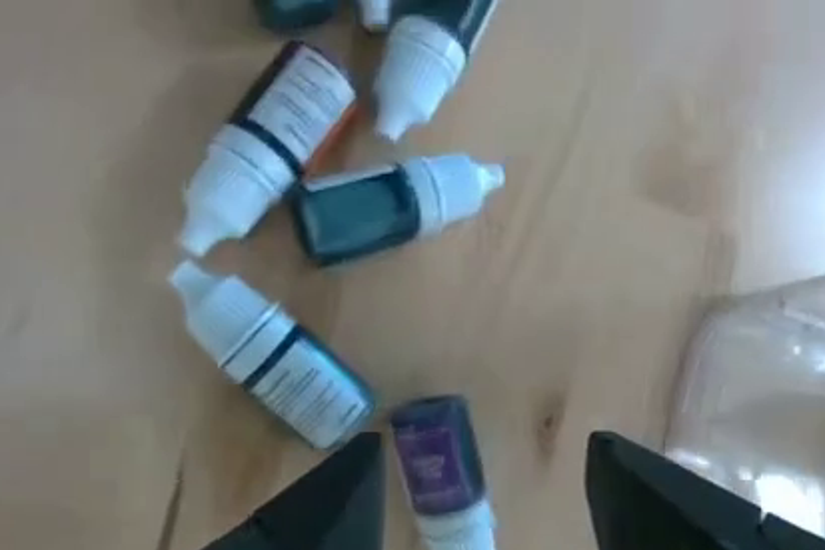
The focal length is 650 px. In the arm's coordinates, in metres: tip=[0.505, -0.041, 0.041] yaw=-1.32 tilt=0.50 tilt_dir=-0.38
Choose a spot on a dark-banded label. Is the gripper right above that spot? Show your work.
Dark-banded label: pixel (272, 361)
Going straight down, the gripper lands at: (441, 450)
Error right in the picture ≈ -0.035 m
Error up in the picture ≈ 0.019 m
Picture right, in the arm's axes = (cos(yaw), sin(yaw)) = (cos(-1.32), sin(-1.32)) = (0.248, -0.969)
Picture up, in the arm's axes = (-sin(yaw), cos(yaw)) = (0.969, 0.248)
Move = error right × picture right + error up × picture up = -0.035 × (0.248, -0.969) + 0.019 × (0.969, 0.248) = (0.010, 0.039) m
New position = tip + move = (0.505, -0.041) + (0.010, 0.039) = (0.515, -0.002) m
Length of the move = √(0.010² + 0.039²) = 0.040 m
Lined up (within 0.02 m)? 0.040 ≥ 0.02, so no
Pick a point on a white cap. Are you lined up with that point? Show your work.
White cap: pixel (460, 547)
Going straight down, the gripper lands at: (441, 450)
Error right in the picture ≈ 0.006 m
Error up in the picture ≈ -0.021 m
Picture right, in the arm's axes = (cos(yaw), sin(yaw)) = (cos(-1.32), sin(-1.32)) = (0.248, -0.969)
Picture up, in the arm's axes = (-sin(yaw), cos(yaw)) = (0.969, 0.248)
Move = error right × picture right + error up × picture up = 0.006 × (0.248, -0.969) + (-0.021) × (0.969, 0.248) = (-0.019, -0.011) m
New position = tip + move = (0.505, -0.041) + (-0.019, -0.011) = (0.486, -0.052) m
Length of the move = √((-0.019)² + (-0.011)²) = 0.022 m
Lined up (within 0.02 m)? 0.022 ≥ 0.02, so no
